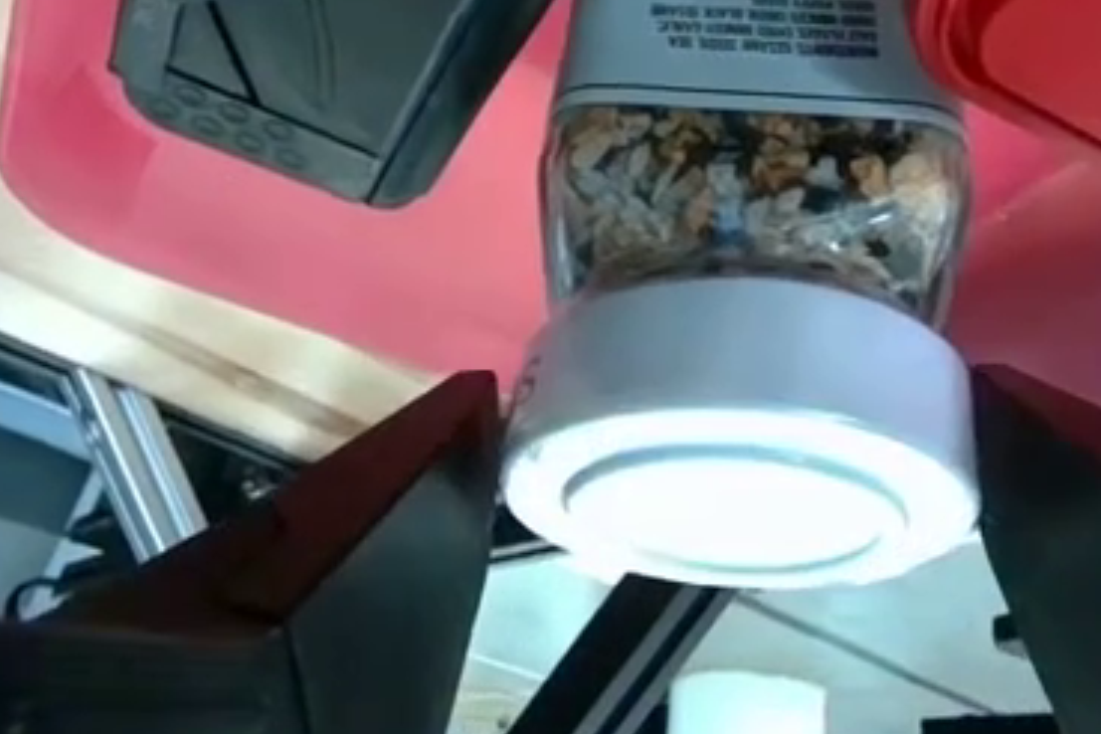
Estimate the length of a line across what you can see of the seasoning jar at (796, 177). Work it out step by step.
True span: about 4.3 cm
Edge pixels: (541, 177), (968, 177)
Span in pixels = 968 - 541 = 427 px
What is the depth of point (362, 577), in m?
0.068
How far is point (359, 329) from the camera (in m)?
0.156
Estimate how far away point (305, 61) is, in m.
0.082
